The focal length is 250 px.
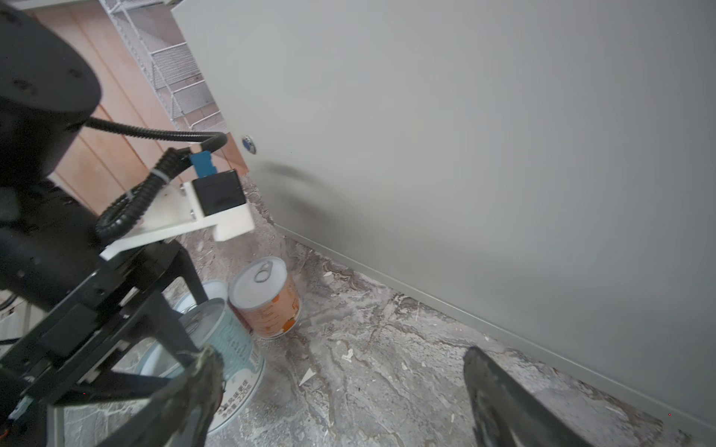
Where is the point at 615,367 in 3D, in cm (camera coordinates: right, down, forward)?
(20.4, 10.3, 18.5)

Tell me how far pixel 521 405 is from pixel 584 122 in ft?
0.408

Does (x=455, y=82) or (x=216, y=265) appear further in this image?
(x=216, y=265)

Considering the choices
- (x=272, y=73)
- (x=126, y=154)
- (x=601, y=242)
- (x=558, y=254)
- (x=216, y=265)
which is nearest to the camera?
(x=601, y=242)

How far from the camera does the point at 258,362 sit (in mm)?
217

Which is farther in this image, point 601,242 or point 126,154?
point 126,154

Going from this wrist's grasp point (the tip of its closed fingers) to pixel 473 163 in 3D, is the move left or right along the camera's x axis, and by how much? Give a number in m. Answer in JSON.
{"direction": "right", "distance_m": 0.089}

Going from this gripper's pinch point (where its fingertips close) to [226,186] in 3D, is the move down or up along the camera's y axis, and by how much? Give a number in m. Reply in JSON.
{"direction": "up", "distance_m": 0.073}

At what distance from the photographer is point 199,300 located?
0.232 metres

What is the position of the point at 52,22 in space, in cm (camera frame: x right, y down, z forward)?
(-53.3, -34.3, 46.2)

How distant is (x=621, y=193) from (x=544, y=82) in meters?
0.066

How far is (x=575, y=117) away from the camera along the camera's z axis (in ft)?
0.394

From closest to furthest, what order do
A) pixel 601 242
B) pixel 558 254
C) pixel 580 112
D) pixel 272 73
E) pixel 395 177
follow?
1. pixel 580 112
2. pixel 601 242
3. pixel 558 254
4. pixel 395 177
5. pixel 272 73

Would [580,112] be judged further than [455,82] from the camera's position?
No

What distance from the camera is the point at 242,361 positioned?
199 mm

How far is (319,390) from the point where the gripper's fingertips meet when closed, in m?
0.201

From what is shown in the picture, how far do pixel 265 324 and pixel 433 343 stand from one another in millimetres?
190

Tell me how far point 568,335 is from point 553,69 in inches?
7.37

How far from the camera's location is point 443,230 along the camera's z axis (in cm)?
21.4

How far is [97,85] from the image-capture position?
5.22 inches

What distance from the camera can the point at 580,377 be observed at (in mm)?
210

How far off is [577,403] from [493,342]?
0.066m

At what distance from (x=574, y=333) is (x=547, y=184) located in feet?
0.413

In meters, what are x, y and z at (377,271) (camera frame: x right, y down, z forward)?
(0.049, 0.065, 0.328)

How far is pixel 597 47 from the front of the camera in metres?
0.104

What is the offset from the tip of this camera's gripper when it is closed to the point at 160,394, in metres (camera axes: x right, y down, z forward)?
(-0.049, -0.004, -0.024)

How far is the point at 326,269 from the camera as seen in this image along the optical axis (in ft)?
1.248
